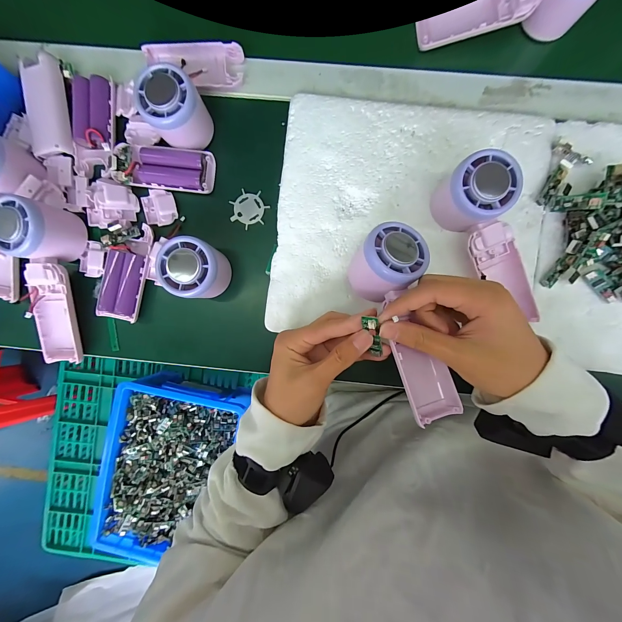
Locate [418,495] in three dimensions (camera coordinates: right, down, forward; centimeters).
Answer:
(9.4, 16.1, 24.0)

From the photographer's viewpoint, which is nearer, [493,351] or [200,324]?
[493,351]

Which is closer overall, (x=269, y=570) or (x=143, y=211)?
(x=269, y=570)

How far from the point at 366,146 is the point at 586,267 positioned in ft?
0.82

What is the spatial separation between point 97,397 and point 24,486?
998mm

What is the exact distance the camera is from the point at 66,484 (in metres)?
0.67

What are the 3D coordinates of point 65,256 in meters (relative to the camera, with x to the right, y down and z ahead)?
(-0.258, -0.057, 0.289)

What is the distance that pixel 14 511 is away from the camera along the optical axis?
1.17 m

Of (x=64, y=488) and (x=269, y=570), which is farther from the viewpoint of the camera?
(x=64, y=488)

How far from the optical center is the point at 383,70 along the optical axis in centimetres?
29.3

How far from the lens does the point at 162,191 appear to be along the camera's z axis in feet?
0.97

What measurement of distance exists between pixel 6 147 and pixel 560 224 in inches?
21.64

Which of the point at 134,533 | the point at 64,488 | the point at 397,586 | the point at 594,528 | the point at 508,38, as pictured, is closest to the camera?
the point at 397,586

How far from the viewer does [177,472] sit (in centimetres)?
55.2

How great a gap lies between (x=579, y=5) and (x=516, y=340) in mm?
334

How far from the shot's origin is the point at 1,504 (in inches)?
45.11

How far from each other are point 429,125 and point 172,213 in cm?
28.5

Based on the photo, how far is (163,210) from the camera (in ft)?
0.97

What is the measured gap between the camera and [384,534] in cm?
20.0

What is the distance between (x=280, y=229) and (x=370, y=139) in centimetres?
13.1

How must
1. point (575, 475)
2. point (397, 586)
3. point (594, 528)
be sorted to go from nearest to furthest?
point (397, 586) → point (594, 528) → point (575, 475)

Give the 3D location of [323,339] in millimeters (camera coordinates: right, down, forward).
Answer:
(11, 25, 244)

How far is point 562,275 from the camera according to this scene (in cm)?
27.8
